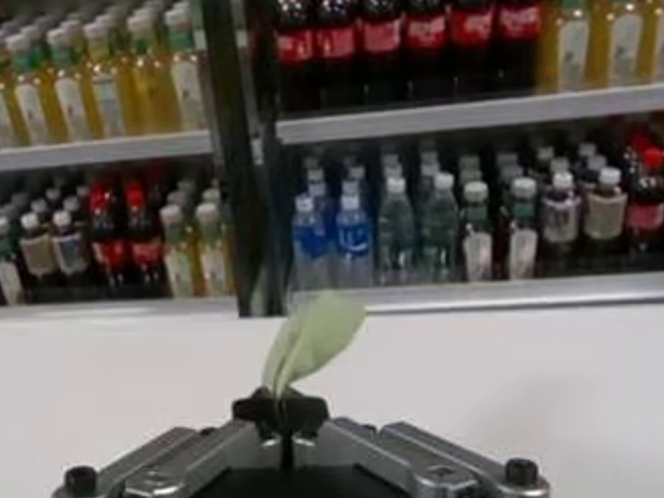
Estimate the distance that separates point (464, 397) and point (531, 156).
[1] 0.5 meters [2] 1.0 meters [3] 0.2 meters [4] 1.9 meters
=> 2
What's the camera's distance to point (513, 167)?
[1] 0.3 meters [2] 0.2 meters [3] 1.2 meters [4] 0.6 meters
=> 3
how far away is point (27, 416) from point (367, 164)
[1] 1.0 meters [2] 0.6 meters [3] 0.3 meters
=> 1
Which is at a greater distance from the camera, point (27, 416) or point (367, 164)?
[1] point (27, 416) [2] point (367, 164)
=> 2
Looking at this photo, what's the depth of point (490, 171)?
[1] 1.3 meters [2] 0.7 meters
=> 1
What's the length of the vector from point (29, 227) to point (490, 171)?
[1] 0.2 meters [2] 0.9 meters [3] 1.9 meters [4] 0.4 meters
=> 2
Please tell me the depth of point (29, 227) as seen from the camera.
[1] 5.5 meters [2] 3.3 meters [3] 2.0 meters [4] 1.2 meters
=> 4
